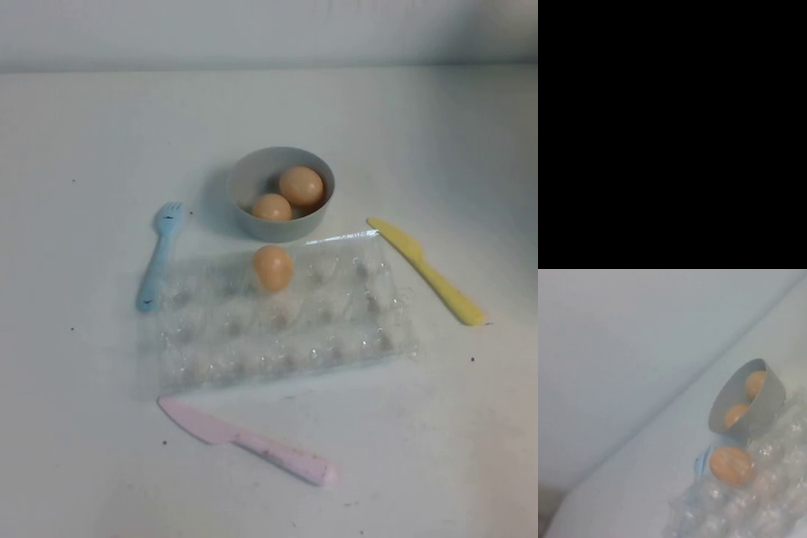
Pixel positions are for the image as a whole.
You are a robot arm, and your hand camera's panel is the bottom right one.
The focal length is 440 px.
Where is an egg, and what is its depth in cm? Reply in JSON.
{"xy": [732, 465], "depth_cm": 53.0}
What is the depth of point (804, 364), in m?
0.591
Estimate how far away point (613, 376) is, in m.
0.916
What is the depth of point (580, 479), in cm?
112.4
